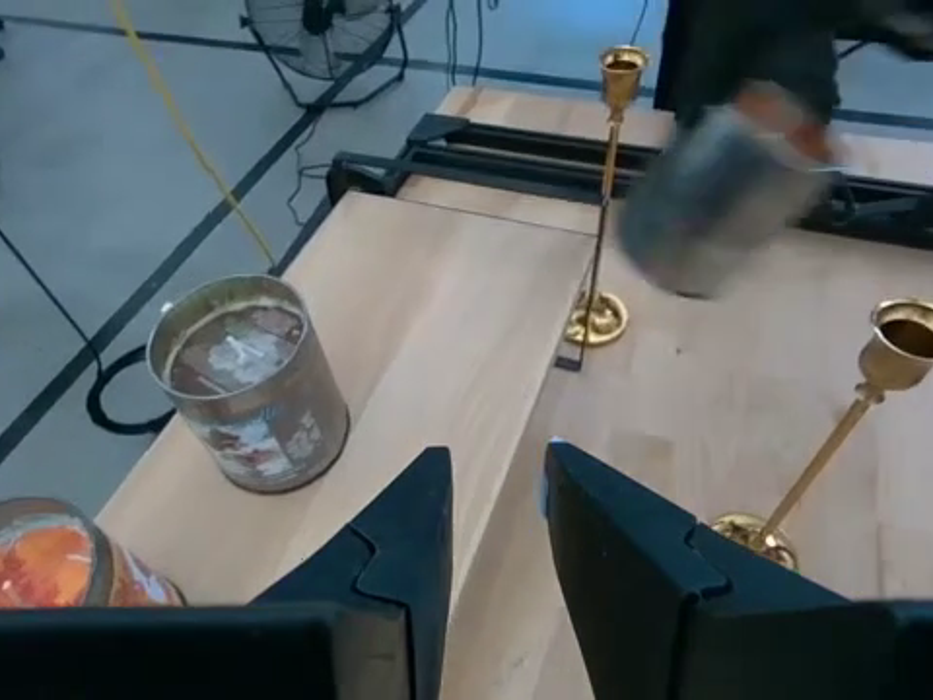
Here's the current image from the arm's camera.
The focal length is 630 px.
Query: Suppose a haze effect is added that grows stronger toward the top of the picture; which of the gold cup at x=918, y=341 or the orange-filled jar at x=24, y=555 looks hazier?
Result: the gold cup
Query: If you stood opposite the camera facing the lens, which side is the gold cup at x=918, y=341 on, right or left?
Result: left
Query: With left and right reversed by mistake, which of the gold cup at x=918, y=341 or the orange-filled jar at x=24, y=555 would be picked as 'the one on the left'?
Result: the gold cup
